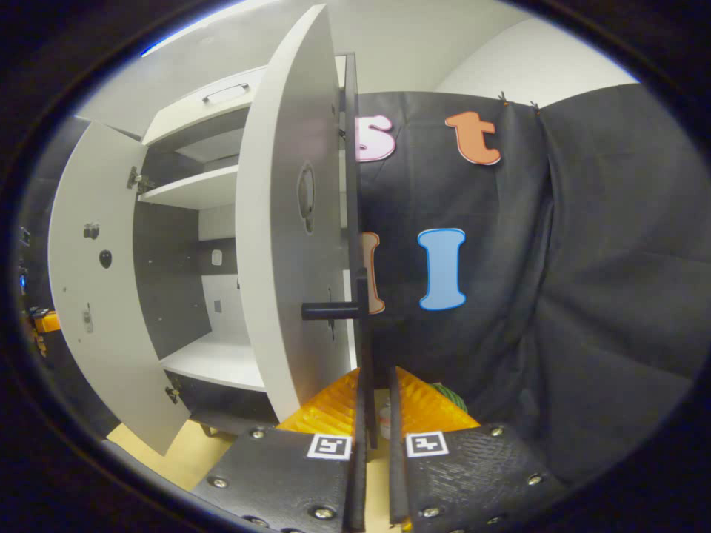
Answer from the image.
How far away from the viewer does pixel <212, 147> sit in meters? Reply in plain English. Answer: Roughly 0.469 m from the viewpoint.
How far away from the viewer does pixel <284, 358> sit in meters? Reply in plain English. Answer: Roughly 0.098 m from the viewpoint.
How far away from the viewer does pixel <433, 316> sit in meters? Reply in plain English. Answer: Roughly 0.743 m from the viewpoint.
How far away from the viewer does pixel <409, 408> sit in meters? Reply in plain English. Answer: Roughly 0.088 m from the viewpoint.
